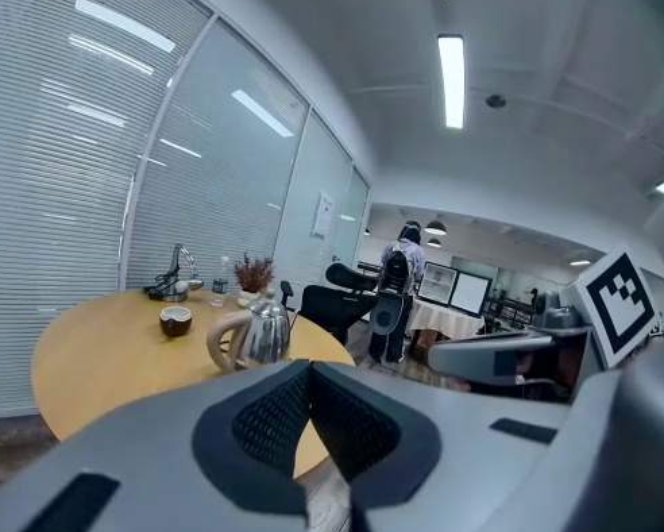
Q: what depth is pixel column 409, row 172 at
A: 334 centimetres.
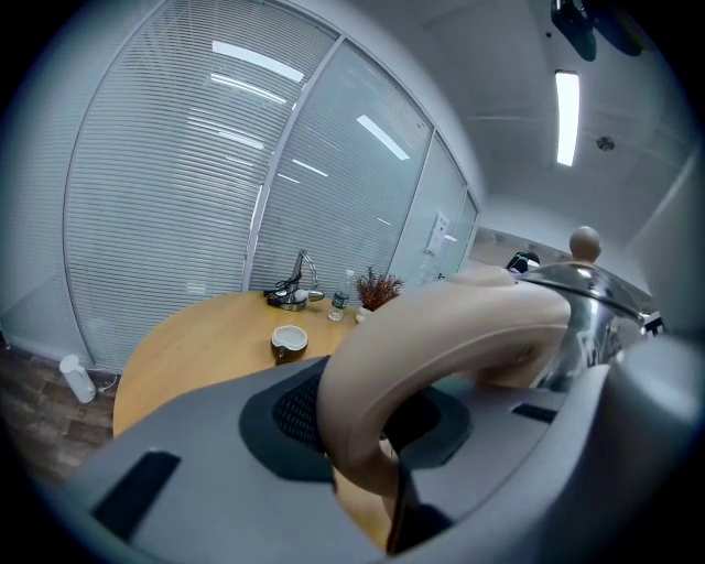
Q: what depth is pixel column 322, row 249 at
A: 100 centimetres.
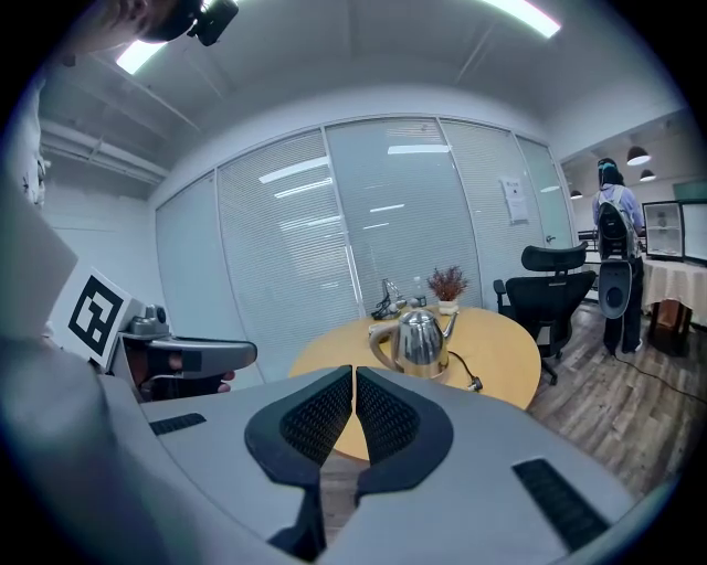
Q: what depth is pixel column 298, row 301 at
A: 128 centimetres.
